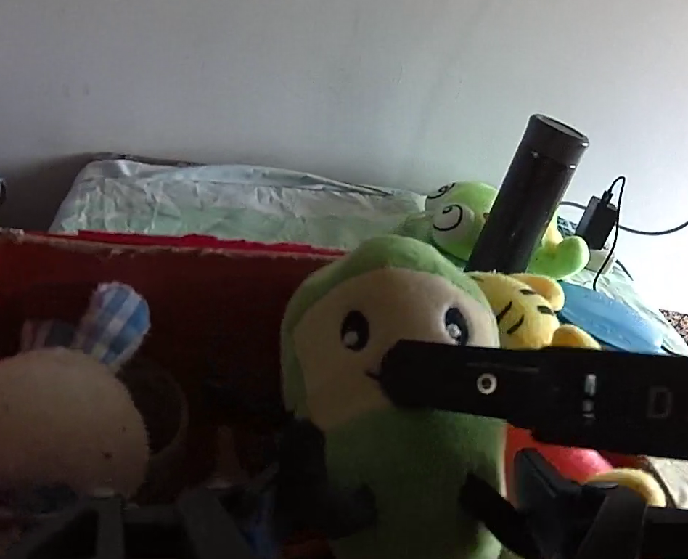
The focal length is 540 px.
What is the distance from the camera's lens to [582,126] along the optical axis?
0.729m

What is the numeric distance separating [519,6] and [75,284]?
615mm

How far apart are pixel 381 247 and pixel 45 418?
0.120 metres

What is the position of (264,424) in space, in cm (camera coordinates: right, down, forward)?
(-4.6, 8.0, 29.7)

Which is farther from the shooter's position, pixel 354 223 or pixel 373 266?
pixel 354 223

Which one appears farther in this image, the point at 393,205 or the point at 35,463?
the point at 393,205

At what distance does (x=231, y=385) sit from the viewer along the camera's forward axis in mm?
295

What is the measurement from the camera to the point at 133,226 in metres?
0.478

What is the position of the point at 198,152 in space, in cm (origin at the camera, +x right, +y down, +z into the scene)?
(-18.0, -15.6, 63.5)

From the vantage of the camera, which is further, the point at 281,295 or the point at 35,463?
the point at 281,295

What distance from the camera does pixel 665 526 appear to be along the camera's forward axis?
7.9 centimetres

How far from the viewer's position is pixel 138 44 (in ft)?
1.778

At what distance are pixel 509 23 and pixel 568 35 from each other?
3.67 inches

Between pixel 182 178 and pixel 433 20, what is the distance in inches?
13.67

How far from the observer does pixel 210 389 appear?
0.290 m

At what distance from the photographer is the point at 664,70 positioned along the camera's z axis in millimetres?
693

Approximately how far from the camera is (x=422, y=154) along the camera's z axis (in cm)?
70.8

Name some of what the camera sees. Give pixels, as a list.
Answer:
- black bar (662,409)
